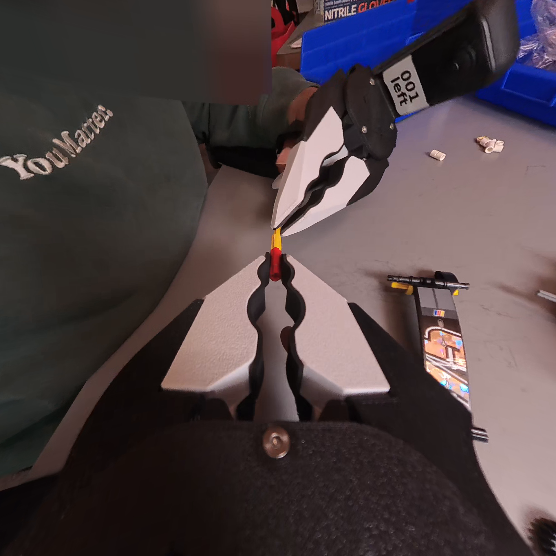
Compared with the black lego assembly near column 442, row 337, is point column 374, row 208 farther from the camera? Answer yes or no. yes
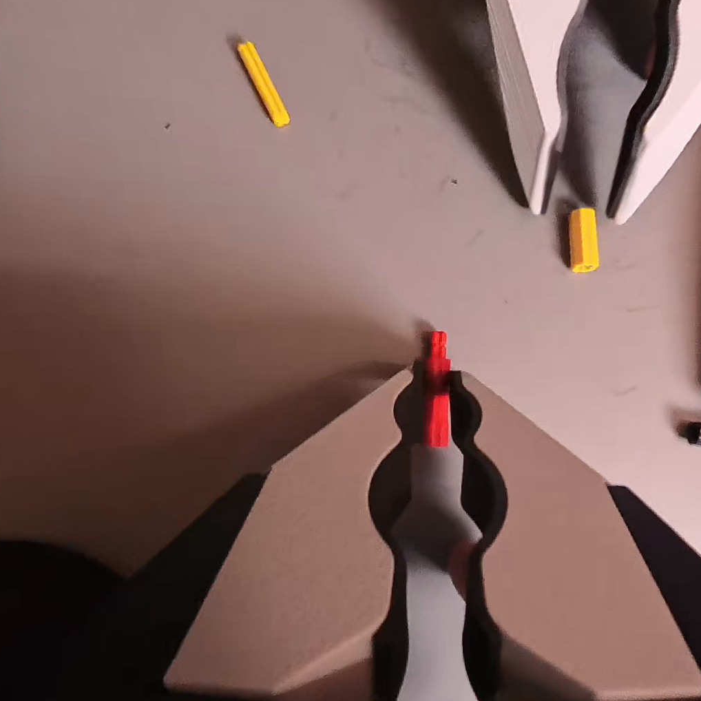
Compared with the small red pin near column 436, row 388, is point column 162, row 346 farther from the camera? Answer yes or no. yes
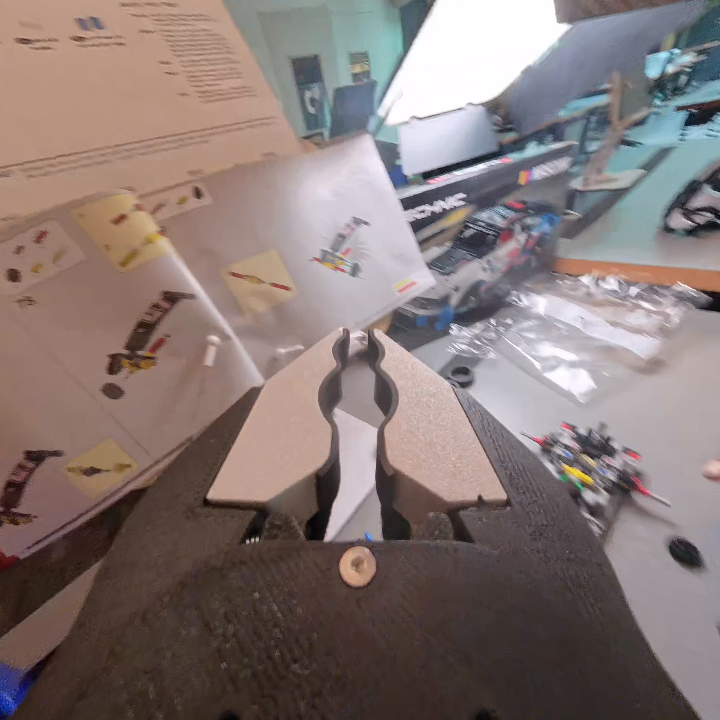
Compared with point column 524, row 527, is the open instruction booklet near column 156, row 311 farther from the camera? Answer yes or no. yes
